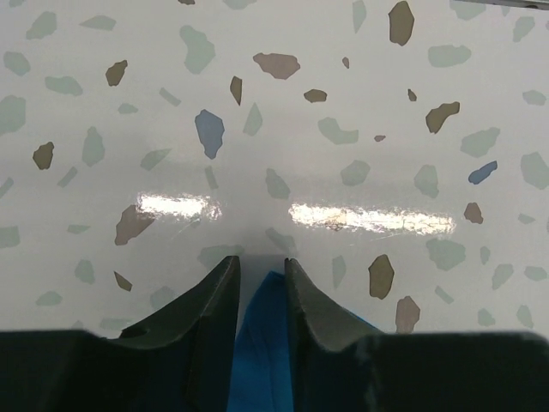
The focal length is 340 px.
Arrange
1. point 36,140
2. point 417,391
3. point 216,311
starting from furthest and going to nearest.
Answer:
point 36,140
point 216,311
point 417,391

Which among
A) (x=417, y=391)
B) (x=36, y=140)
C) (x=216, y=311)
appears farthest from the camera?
(x=36, y=140)

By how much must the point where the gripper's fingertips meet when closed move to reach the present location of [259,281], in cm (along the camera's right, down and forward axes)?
(-0.1, 0.9, 0.5)

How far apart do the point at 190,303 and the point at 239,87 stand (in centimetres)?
10.0

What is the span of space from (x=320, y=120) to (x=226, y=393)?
0.116m

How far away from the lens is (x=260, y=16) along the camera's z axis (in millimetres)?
151

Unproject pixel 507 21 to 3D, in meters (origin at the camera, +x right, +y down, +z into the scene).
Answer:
(0.108, -0.089, 0.158)

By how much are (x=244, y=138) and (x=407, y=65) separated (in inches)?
3.28

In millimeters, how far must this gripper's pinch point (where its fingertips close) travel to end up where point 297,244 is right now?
19

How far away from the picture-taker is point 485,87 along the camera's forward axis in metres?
0.158

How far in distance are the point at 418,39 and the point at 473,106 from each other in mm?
42

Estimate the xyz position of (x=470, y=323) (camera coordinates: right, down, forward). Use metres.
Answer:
(0.091, 0.055, 0.159)

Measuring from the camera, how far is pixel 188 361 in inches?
2.44

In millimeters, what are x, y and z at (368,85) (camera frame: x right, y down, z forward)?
(41, -57, 154)

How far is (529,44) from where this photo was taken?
15.9cm

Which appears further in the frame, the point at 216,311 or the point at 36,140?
the point at 36,140

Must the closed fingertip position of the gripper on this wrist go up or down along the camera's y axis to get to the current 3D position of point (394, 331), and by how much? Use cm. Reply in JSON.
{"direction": "down", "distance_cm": 3.4}

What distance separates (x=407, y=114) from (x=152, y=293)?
14.3cm

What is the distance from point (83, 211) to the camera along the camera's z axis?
0.148 m

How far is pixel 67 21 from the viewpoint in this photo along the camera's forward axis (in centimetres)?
14.7

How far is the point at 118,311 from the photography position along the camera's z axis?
150 mm

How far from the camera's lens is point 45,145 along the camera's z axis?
0.481 feet

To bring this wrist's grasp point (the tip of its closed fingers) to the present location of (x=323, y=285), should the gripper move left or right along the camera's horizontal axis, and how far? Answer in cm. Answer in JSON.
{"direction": "right", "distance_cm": 2.8}

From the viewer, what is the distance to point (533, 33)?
0.159 meters

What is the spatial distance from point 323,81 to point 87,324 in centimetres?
15.4

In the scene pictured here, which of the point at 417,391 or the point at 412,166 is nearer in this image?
the point at 417,391
